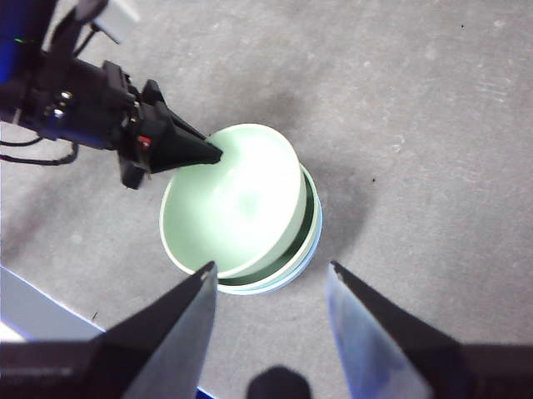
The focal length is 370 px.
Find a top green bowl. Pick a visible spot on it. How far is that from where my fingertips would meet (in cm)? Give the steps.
Where the fingertips would meet: pixel (272, 270), depth: about 13.4 cm
Top green bowl: pixel (231, 212), depth: about 36.1 cm
Ahead = object depth - fingertip depth = 36.1 - 13.4 = 22.7 cm
Right of the fingertips: about -4.0 cm
Down from the fingertips: about -1.2 cm
Straight-line distance = sqrt(ahead^2 + right^2 + down^2) = sqrt(22.7^2 + (-4.0)^2 + (-1.2)^2) = 23.1 cm
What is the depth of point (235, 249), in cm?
34.1
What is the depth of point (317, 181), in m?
0.414
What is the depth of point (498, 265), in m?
0.329
